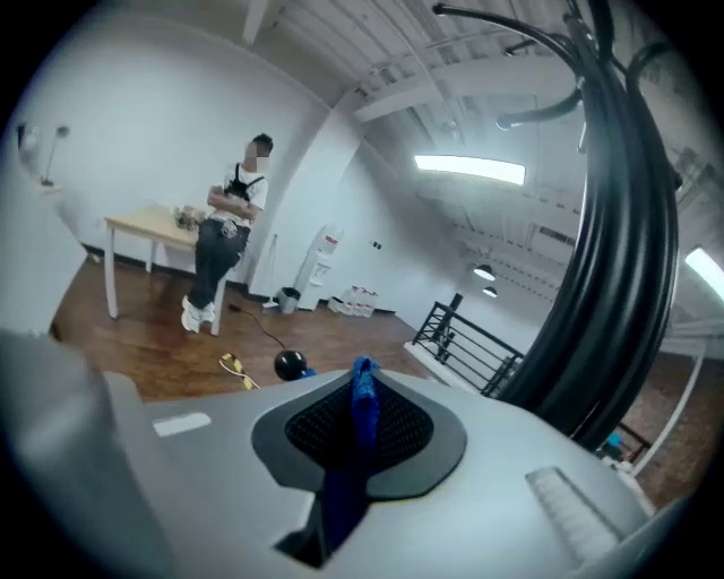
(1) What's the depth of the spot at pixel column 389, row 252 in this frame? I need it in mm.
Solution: 3367 mm
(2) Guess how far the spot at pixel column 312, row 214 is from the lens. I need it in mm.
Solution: 2015 mm
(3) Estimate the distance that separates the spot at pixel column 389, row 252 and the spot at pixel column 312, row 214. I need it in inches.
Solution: 70.6 in
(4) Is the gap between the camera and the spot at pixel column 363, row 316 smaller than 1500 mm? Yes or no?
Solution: No
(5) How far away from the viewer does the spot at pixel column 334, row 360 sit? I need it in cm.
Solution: 172.7 cm
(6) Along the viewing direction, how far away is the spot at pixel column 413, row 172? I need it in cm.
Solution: 268.4 cm
